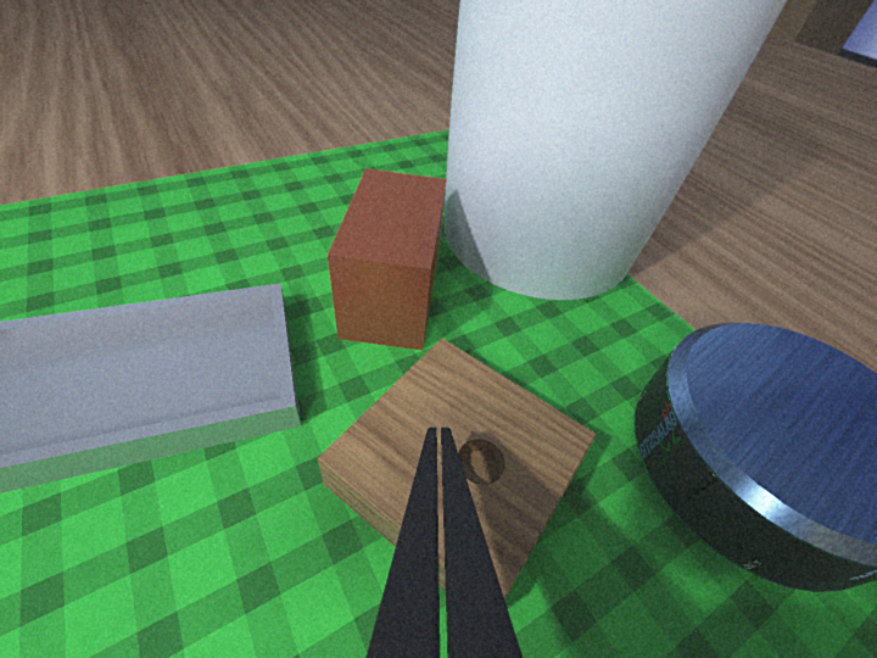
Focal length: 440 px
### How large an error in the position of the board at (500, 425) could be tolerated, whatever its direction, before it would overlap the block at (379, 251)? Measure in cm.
1

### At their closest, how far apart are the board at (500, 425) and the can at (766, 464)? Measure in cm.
2

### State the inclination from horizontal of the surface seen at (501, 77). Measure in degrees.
89

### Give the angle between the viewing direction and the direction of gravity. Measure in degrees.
42

